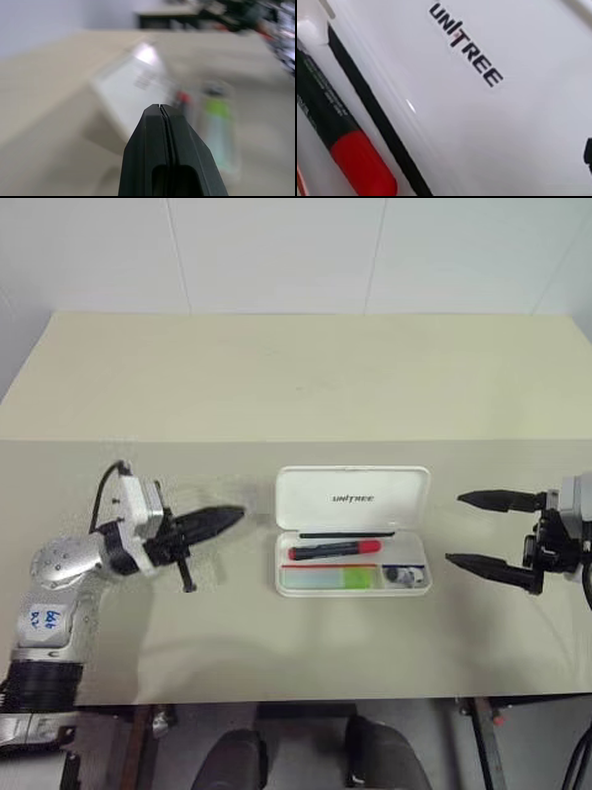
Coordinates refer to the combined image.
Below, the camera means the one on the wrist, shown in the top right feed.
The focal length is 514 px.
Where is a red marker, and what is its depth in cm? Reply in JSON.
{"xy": [322, 105], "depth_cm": 24.2}
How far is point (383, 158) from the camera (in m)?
0.236
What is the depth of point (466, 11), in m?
0.228
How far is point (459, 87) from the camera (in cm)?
22.8
